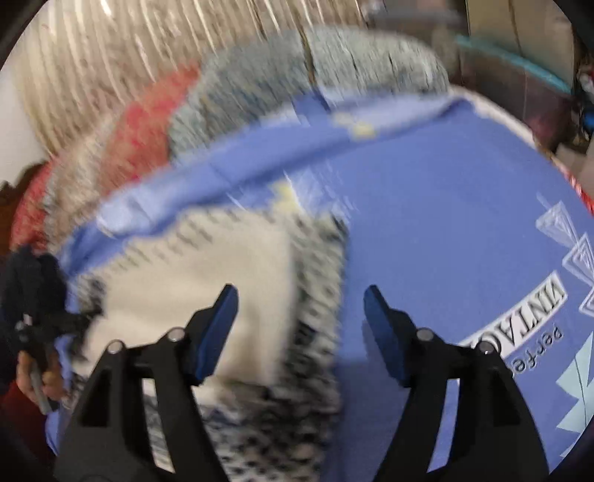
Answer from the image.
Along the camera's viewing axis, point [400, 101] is 39.5 cm out.
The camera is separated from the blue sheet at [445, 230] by 20.1 cm.
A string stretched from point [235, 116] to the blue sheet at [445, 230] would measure 41.4 cm.
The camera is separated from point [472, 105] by 35.8 cm.
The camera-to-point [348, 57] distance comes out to 39.1 cm.
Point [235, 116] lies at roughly 40.2 cm from the camera.
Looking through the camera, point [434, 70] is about 38.1 cm away.
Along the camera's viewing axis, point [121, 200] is 38.9 cm out.
